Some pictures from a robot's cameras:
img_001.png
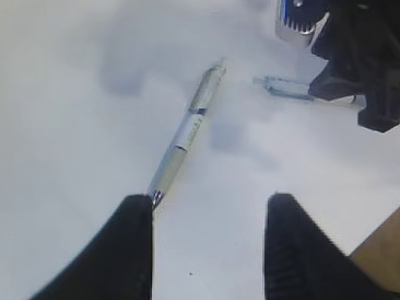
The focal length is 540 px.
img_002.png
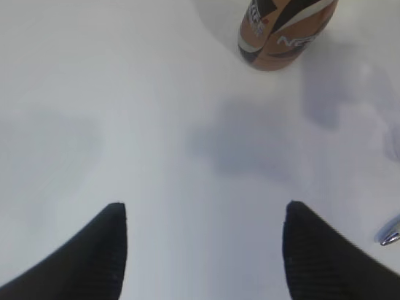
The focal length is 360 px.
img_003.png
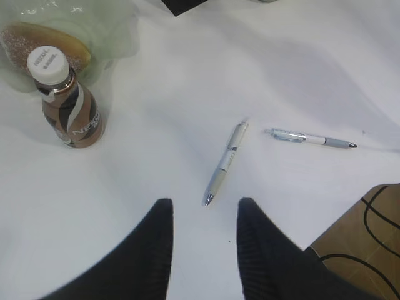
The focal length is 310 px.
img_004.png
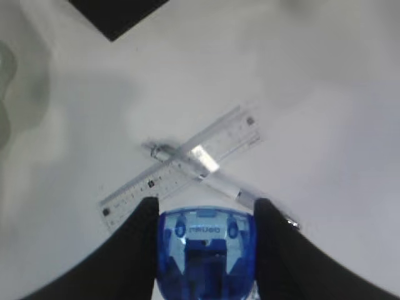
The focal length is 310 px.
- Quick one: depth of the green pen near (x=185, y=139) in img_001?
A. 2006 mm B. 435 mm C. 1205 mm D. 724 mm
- B
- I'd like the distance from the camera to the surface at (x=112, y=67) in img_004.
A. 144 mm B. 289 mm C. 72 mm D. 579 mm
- B
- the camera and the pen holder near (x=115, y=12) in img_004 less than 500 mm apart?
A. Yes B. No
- A
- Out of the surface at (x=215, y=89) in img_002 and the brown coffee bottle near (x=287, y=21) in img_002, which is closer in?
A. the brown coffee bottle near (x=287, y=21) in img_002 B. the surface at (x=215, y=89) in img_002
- A
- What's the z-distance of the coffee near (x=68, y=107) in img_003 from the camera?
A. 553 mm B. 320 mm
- B
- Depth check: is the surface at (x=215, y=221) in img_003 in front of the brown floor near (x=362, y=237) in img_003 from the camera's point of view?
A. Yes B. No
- A
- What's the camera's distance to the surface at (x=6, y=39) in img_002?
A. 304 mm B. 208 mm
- A
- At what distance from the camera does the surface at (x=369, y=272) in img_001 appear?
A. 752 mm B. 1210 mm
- B
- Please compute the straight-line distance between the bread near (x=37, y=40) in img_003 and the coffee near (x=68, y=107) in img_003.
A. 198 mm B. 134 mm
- B
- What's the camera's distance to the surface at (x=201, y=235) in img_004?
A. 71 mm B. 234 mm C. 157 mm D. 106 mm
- D
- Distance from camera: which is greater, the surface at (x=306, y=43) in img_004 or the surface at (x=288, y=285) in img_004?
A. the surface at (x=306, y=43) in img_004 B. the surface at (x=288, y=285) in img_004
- A
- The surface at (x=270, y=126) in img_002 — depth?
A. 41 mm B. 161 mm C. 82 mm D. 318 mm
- D
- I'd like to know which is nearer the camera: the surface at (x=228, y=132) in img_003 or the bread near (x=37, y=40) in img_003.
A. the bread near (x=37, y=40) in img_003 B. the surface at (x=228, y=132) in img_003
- A
